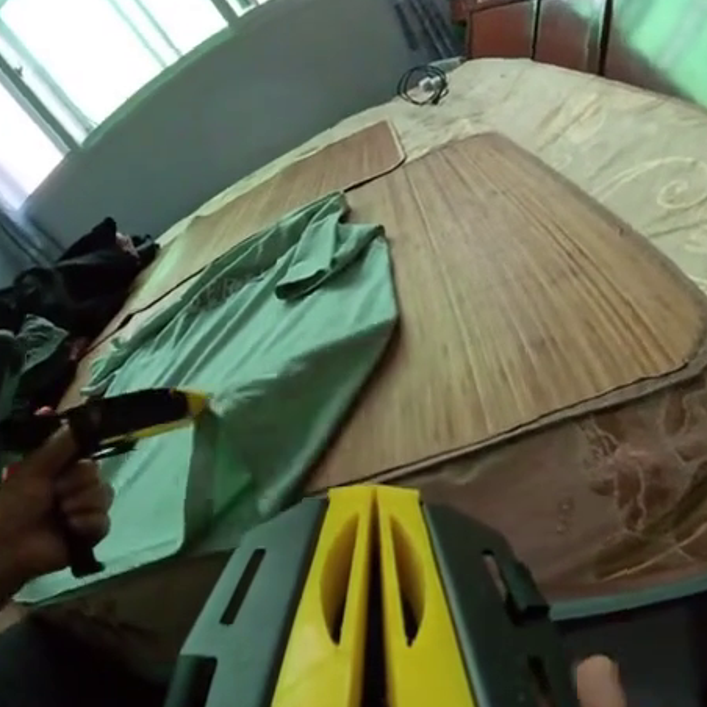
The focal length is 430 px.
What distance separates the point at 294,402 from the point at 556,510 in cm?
21.8

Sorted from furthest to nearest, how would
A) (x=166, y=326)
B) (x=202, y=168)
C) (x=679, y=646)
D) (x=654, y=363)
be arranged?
(x=202, y=168), (x=166, y=326), (x=679, y=646), (x=654, y=363)

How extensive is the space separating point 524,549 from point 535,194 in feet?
1.395

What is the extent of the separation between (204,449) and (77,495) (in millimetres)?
111

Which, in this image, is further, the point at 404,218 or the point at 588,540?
the point at 404,218

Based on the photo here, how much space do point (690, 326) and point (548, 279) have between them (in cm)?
13.4

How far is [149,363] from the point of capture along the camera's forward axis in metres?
0.723

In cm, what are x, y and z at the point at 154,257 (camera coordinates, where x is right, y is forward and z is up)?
(-69.8, 151.1, 37.8)

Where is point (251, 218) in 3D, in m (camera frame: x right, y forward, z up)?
(-0.253, 1.105, 0.350)

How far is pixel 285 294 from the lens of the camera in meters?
0.602

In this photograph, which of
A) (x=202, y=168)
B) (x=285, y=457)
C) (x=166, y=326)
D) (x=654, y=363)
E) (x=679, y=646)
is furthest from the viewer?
(x=202, y=168)

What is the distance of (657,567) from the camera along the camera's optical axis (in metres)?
0.217

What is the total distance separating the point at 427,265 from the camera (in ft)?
1.617

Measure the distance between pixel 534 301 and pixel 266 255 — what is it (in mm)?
505

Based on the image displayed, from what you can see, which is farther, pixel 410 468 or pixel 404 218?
pixel 404 218

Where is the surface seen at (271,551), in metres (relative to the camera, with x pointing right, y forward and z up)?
(-0.018, 0.086, -0.041)

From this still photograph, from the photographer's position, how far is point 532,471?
0.251m

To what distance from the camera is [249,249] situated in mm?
765

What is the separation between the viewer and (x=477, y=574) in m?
0.077

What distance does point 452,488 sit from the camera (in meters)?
0.263

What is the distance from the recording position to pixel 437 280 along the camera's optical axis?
1.489 feet

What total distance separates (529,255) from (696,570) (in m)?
0.308

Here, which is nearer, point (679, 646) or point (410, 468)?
point (410, 468)
